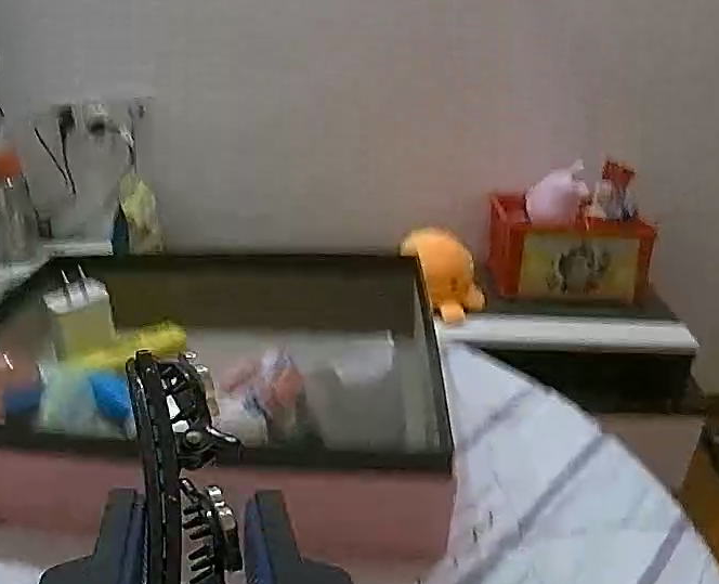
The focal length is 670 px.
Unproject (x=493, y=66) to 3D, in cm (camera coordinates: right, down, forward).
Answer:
(29.8, -46.7, 133.4)

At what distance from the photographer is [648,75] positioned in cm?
132.9

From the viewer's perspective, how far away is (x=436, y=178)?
142.4cm

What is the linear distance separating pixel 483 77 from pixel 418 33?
0.529ft

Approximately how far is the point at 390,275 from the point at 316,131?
0.981m

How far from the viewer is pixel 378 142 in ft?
4.578

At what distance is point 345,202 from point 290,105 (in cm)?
23.8

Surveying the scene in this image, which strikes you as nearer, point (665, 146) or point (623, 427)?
point (623, 427)

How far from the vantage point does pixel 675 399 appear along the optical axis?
1.180 metres

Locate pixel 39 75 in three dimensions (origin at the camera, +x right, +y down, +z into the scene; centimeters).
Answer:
(-69.3, -50.6, 132.5)

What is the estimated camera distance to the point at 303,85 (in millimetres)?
1349

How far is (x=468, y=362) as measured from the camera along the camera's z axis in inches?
17.21

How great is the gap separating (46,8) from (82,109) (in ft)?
0.838

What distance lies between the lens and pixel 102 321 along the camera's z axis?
410 mm

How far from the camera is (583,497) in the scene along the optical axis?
0.311 meters

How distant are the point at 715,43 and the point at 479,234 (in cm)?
73.8

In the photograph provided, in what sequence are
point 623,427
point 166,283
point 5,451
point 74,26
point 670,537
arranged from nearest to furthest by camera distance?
point 5,451
point 670,537
point 166,283
point 623,427
point 74,26

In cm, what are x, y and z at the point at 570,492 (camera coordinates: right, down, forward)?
(11.0, 9.6, 31.5)

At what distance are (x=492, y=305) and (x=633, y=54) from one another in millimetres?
651

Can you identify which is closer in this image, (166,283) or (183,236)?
(166,283)

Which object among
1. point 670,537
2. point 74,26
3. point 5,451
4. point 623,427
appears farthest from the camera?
point 74,26

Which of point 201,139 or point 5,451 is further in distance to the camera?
point 201,139

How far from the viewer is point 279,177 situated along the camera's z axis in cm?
142.4
